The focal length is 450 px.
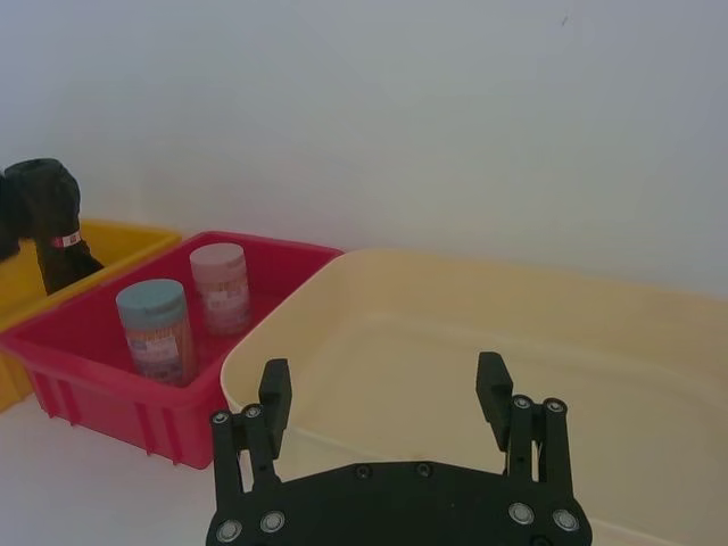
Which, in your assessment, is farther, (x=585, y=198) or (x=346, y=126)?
(x=346, y=126)

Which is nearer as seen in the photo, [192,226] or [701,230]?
[701,230]

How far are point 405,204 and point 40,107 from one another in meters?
0.455

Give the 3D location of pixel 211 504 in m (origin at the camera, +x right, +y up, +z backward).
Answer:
(-0.100, -0.150, -0.286)

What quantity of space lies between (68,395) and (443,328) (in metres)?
0.319

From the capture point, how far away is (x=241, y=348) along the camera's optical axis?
0.297 meters

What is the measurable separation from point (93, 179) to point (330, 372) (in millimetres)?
400

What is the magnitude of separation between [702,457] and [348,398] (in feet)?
0.842

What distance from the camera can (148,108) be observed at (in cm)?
48.9

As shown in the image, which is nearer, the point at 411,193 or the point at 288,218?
the point at 411,193

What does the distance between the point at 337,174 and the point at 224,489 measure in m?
0.371

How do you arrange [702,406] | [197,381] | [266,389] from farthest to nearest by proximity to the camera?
[702,406], [197,381], [266,389]

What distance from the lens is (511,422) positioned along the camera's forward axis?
14.3 cm

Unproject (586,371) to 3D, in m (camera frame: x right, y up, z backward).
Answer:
(0.193, -0.086, -0.388)

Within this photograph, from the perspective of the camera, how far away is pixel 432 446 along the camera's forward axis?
326 millimetres

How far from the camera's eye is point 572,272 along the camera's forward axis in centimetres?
40.0

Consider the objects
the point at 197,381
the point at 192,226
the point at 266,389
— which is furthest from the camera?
the point at 192,226

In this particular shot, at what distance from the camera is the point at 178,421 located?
27.9cm

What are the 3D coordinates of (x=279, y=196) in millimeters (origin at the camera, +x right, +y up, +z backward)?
(-95, 84, -489)

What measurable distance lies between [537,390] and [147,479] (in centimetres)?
30.2

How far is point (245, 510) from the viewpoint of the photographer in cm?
10.4

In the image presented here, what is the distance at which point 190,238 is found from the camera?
49.2 cm

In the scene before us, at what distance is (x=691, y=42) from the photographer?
1.028 ft
